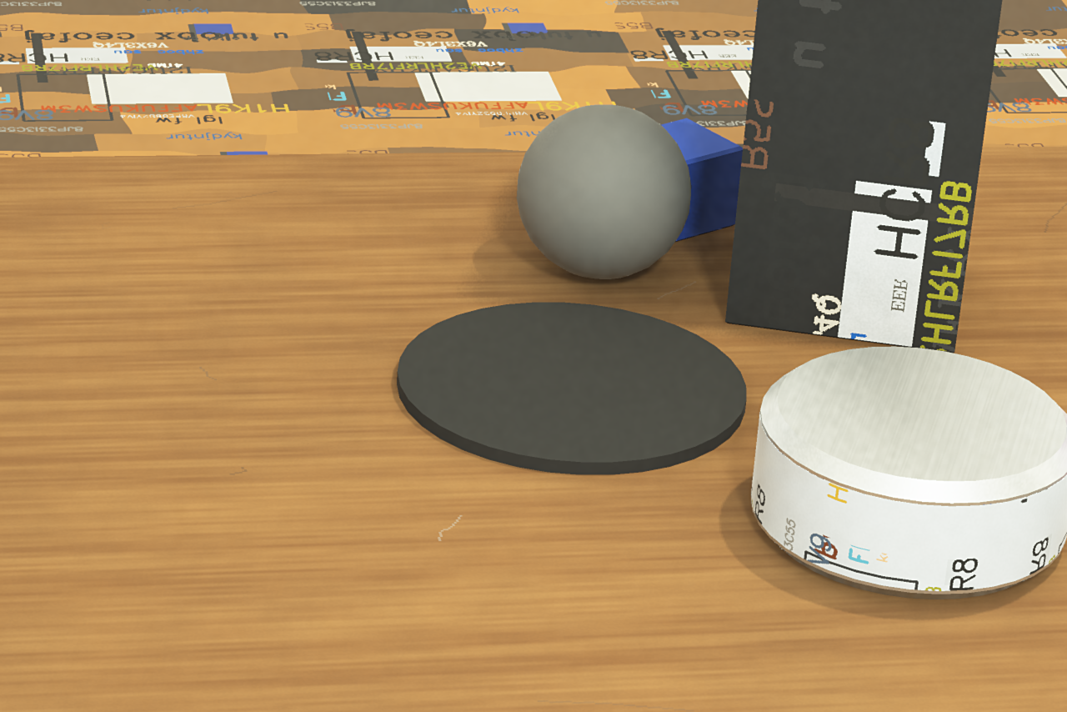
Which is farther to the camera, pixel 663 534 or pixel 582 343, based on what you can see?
pixel 582 343

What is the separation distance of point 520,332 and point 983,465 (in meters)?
0.175

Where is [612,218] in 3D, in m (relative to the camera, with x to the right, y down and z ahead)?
(0.023, -0.041, 1.043)

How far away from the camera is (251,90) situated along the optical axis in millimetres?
3030

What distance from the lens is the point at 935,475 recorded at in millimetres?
900

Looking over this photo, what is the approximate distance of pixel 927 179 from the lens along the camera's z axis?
1.021 m

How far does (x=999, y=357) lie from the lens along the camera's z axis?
1.045m

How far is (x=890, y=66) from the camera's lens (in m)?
1.008

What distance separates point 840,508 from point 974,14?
6.73 inches

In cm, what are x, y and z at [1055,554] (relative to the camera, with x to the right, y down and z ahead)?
(13.8, 5.3, 92.8)

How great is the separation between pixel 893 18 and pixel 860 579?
0.180 meters

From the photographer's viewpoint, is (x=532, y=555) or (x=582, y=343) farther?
(x=582, y=343)

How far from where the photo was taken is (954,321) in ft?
3.411

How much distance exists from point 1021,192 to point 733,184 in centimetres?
10.9

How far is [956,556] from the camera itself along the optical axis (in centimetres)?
90.4

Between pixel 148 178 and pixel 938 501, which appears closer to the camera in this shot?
pixel 938 501

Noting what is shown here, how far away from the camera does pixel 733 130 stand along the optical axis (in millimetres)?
3023
